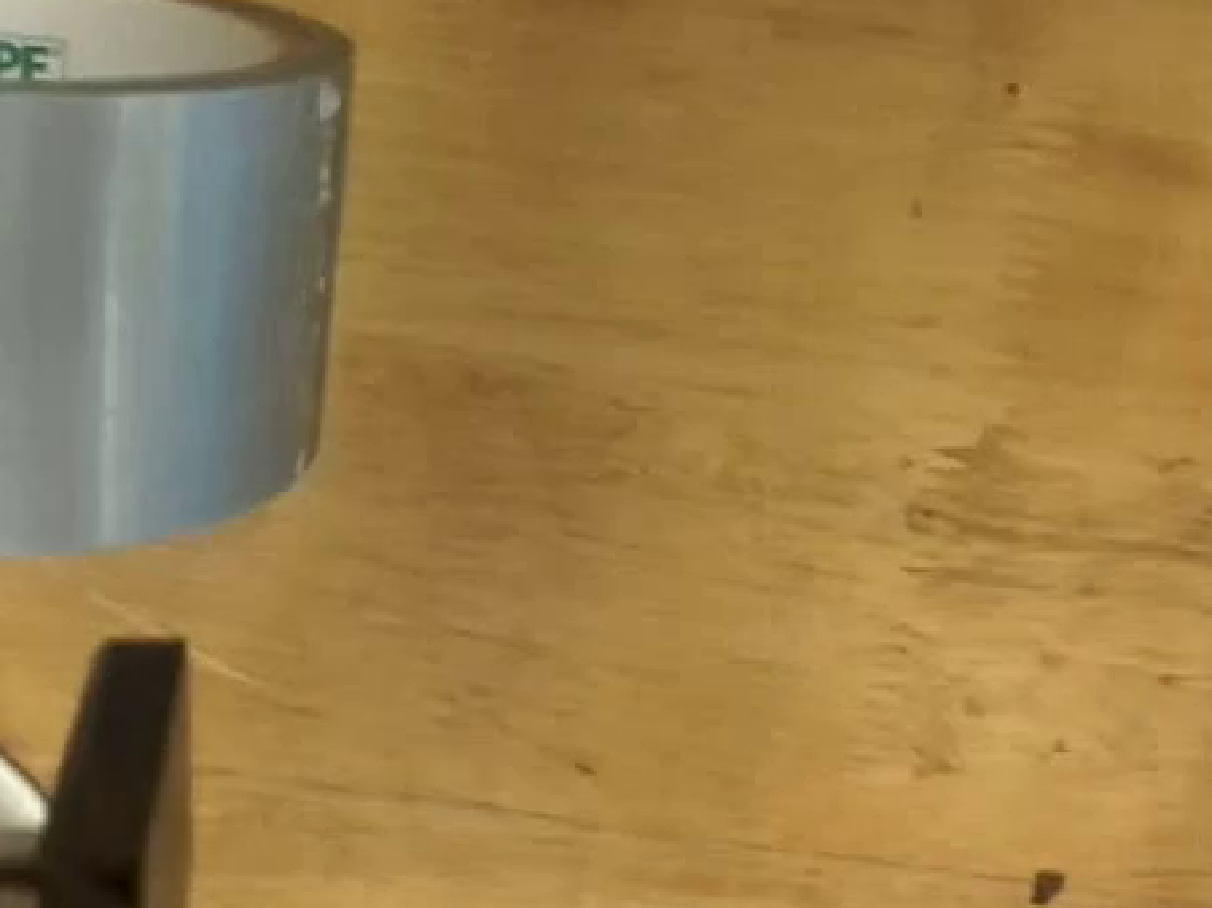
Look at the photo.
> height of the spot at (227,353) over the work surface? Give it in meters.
Its height is 0.077m.
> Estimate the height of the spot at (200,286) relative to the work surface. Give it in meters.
Its height is 0.080m.
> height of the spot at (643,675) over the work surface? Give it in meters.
Its height is 0.000m.
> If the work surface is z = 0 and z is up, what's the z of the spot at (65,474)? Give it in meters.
Its height is 0.088m.
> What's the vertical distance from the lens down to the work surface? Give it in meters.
It's 0.269m up.
